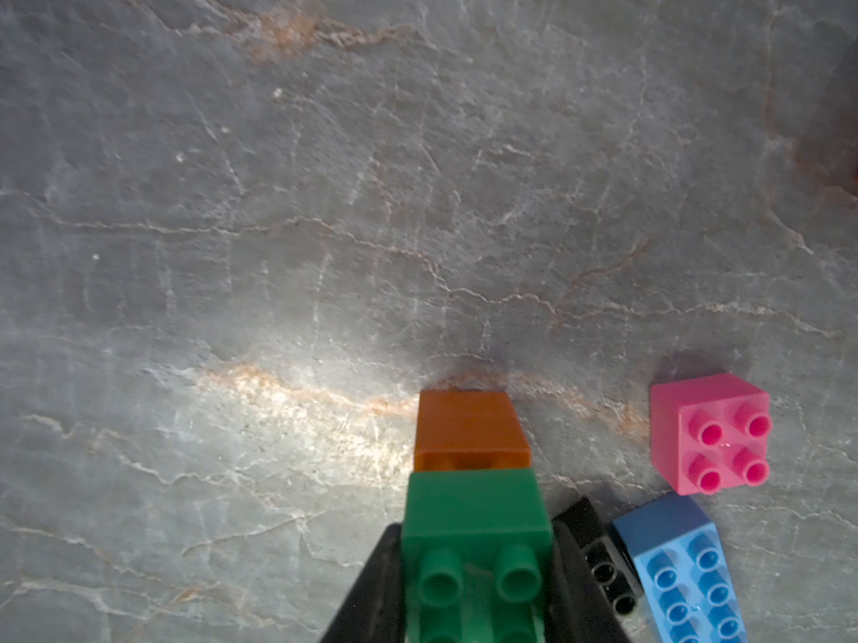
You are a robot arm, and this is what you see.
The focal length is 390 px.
- Would you say the end effector should go up or down, in its camera view, to point directly at the green oblong brick @ 476,507?
[1] up
[2] down
- [1]
- From the jaws, how far left or right is the pink brick @ 708,433?
[1] right 8 cm
[2] left 8 cm
- [1]
- how far ahead of the gripper tips is the pink brick @ 708,433 along its axis
Round it.
- 4 cm.
- Where along the depth axis is the green oblong brick @ 476,507, counting from the camera?
[1] 9 cm
[2] 17 cm
- [1]
